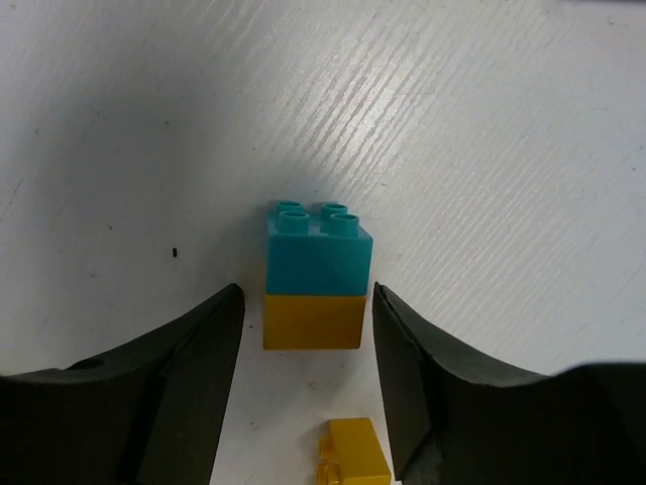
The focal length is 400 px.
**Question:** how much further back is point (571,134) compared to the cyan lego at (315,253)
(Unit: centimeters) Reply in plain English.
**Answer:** It's 3.6 cm deeper.

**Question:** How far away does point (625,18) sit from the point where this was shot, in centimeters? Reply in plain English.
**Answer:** It's roughly 14.3 cm from the lens.

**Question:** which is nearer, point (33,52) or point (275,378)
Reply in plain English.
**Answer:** Point (33,52) is nearer the lens.

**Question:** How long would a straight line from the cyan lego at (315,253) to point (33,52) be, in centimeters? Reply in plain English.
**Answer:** That's roughly 10.3 cm.

